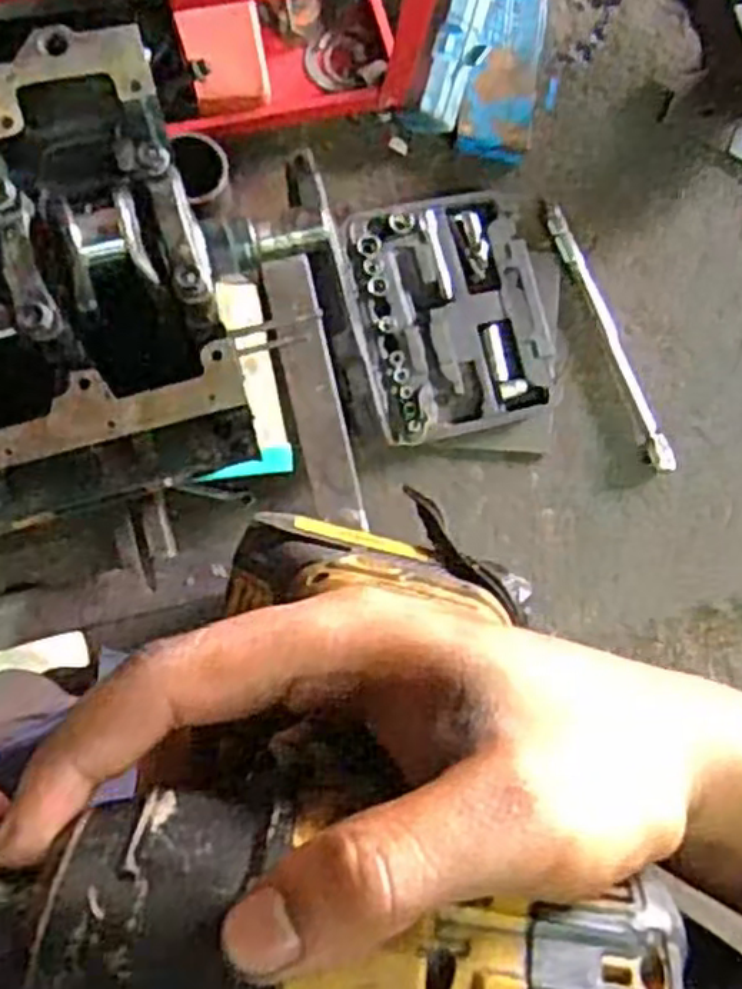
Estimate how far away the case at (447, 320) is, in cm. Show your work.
Opposite edges: (418, 202), (477, 433)
True size ≈ 33.2 cm
Size in pixels = √((477 - 418)² + (433 - 202)²) = 238 px
Focal length ≈ 940 px
Depth = focal length × true size / size in pixels = 940 × 33.2 / 238 = 131.1 cm
